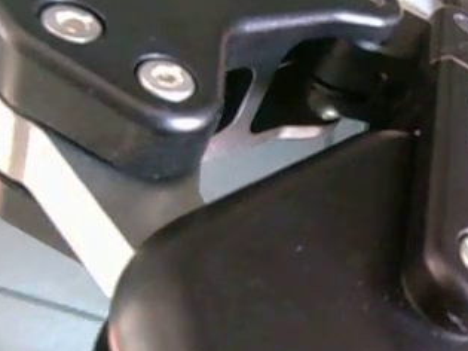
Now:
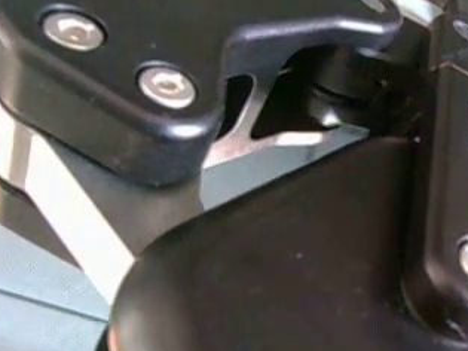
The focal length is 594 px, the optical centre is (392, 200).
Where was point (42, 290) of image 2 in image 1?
[36, 285]
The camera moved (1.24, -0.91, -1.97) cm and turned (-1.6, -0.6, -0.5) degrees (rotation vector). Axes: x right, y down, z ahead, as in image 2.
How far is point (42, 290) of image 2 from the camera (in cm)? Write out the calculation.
In image 1: (36, 285)
Lens distortion: too large to triangulate
Estimated depth: about 16.0 cm
